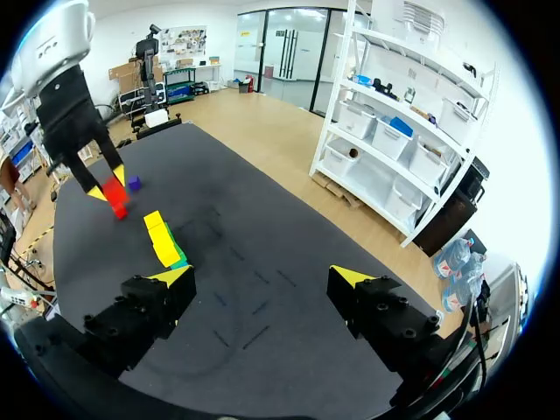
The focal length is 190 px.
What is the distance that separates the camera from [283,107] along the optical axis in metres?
3.08

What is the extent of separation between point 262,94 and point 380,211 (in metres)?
3.57

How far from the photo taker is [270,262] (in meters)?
0.34

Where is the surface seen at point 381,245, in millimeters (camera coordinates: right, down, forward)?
(907, 335, 1259)

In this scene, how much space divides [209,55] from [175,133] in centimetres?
384.8

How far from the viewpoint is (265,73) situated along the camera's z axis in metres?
3.29

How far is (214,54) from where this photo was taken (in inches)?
118.15

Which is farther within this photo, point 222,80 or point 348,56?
point 222,80

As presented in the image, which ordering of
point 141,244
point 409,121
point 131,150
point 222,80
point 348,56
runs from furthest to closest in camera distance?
point 222,80
point 409,121
point 348,56
point 131,150
point 141,244

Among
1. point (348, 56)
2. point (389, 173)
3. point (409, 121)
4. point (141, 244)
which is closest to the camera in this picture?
point (141, 244)

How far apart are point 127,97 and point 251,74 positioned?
2.79 m

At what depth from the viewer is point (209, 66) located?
3047 millimetres

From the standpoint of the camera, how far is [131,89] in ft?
5.74

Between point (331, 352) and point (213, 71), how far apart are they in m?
4.69

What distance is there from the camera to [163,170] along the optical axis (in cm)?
49.1

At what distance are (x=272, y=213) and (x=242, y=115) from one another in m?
2.64

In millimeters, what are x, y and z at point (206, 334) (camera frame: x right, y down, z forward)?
(-99, 213, 234)

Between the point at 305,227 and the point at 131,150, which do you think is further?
the point at 131,150

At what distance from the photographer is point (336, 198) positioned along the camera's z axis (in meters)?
1.59

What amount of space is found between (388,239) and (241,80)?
175.02 inches

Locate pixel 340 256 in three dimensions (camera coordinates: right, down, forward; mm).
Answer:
(157, 115, 367)

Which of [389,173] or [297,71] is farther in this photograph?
[297,71]

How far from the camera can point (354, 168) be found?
162.6 centimetres
